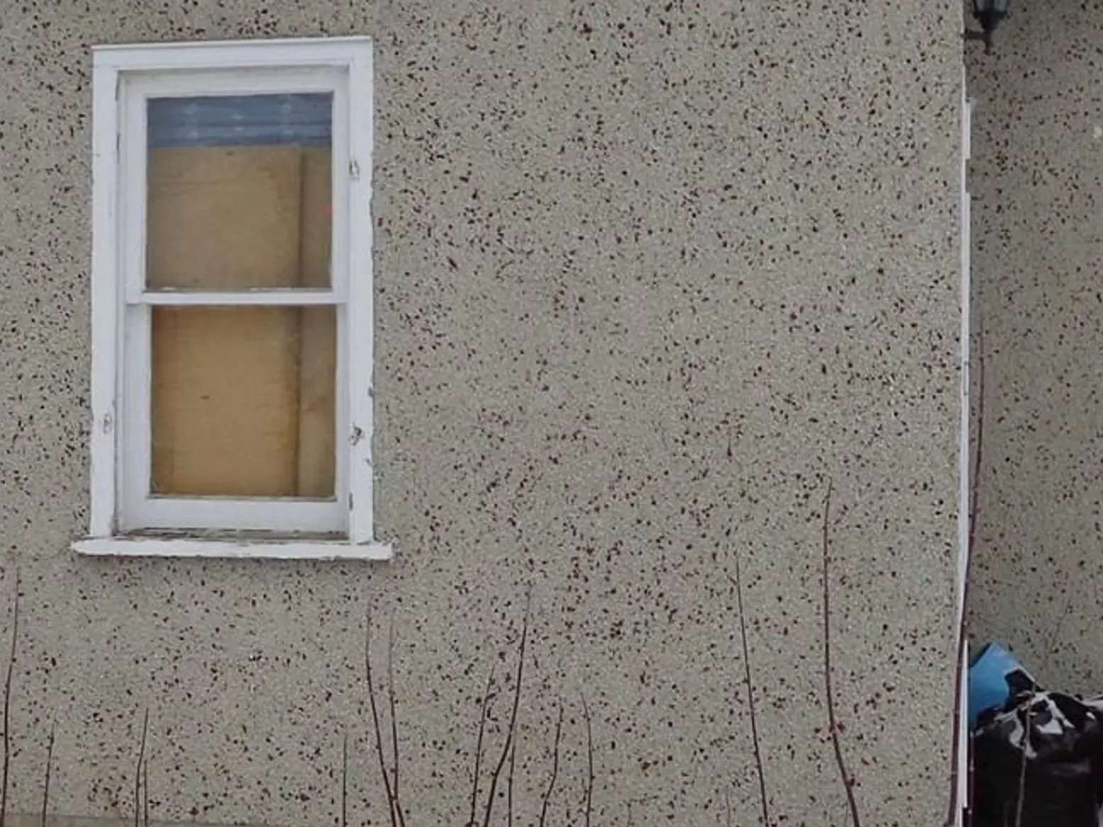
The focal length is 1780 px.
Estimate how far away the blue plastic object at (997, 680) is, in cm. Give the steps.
Opposite edges: (1005, 647), (968, 727)
Real size ≈ 30.5 cm
Size in the image = sqrt((1005 - 968)^2 + (727 - 647)^2) = 88 px
Depth = focal length * real size / size in the image = 1780 * 30.5 / 88 = 616.9 cm
